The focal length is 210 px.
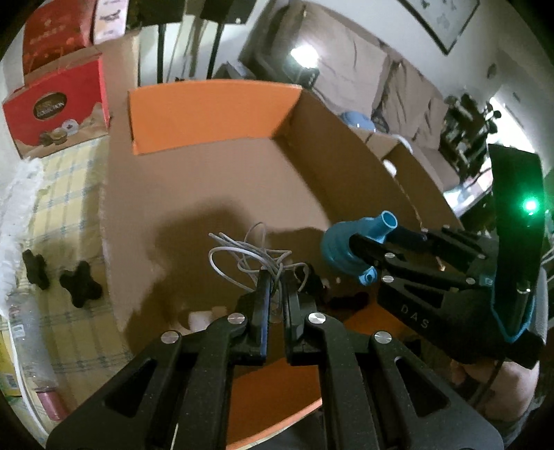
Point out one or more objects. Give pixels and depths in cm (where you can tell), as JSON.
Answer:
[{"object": "open cardboard box", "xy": [215, 114], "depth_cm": 23.9}, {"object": "white fluffy duster", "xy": [13, 193]}, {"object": "funnel", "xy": [337, 244], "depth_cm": 19.6}, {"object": "yellow checked tablecloth", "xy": [58, 207]}]

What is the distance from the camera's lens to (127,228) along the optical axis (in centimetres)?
13.3

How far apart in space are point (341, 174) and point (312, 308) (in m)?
0.22

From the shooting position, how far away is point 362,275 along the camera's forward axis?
0.20 metres

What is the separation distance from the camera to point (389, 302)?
10.4 centimetres

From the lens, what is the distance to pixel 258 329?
74 mm

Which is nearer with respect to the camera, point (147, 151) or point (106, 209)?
point (106, 209)

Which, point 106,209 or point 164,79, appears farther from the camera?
point 164,79

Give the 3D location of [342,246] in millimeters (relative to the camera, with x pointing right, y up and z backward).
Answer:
(62, -21, -190)

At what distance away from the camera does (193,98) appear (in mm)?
204

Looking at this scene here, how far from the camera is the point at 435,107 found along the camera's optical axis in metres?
1.14

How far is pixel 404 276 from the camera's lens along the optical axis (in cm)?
11.3

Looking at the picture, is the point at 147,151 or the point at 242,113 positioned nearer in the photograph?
the point at 147,151

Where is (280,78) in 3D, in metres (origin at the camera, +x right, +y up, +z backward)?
(0.017, 0.468, -0.575)

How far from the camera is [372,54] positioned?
74.2cm

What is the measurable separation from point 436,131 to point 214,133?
74.98 inches

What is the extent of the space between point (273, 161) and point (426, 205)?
0.35 m

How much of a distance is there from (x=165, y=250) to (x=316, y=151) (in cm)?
23.3
